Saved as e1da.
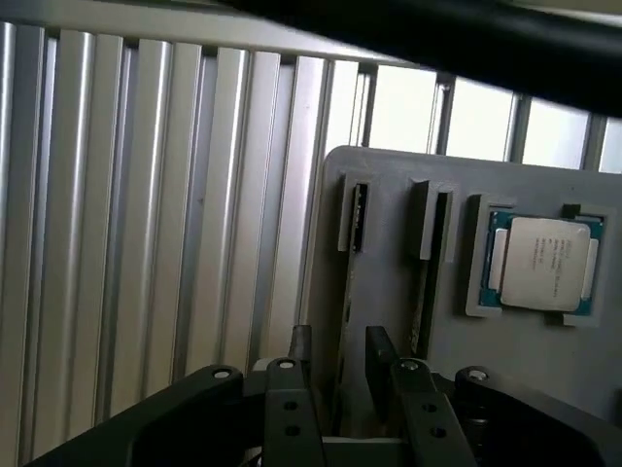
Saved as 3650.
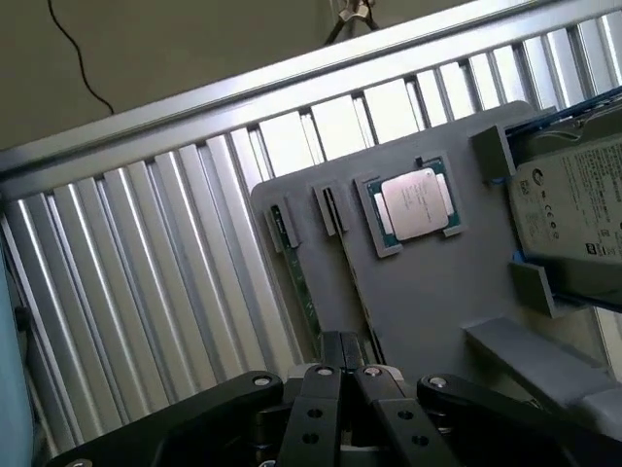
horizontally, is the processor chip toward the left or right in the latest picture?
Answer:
Right
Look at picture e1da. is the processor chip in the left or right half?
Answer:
Right
